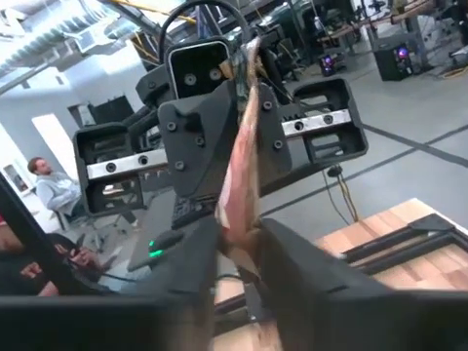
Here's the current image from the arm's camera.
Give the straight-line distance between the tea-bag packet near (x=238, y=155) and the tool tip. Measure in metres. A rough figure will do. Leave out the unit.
0.03
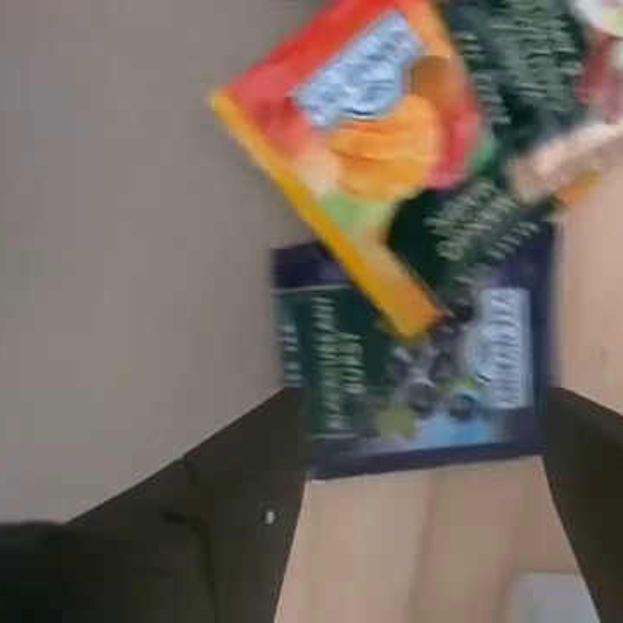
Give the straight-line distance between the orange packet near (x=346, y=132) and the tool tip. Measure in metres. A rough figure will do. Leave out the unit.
0.07
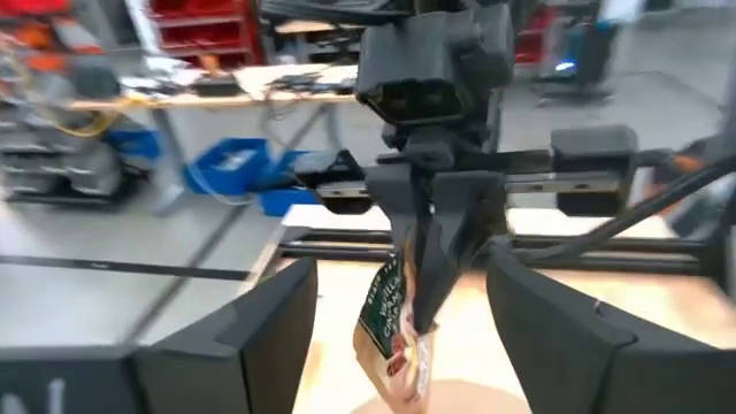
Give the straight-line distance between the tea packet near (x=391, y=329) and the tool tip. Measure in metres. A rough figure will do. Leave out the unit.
0.06
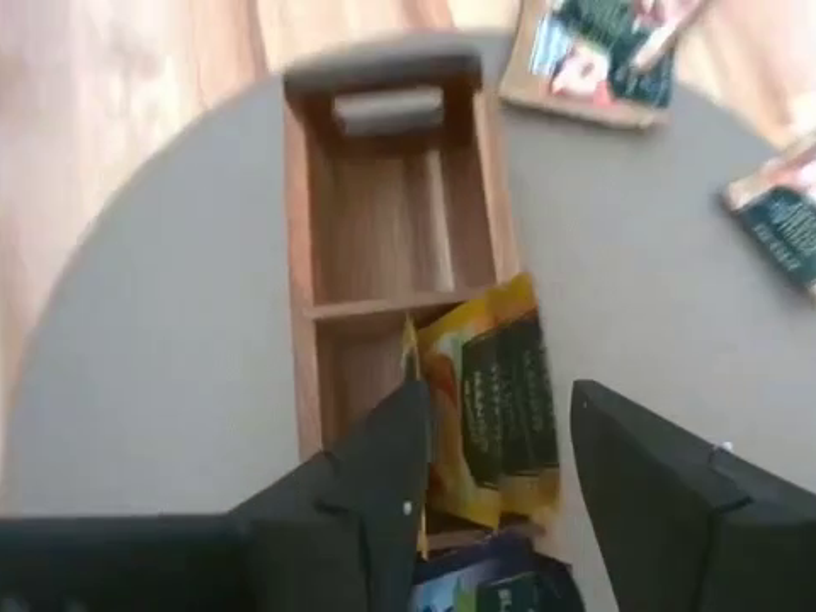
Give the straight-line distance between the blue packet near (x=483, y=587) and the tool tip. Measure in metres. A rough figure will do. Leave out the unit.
0.08
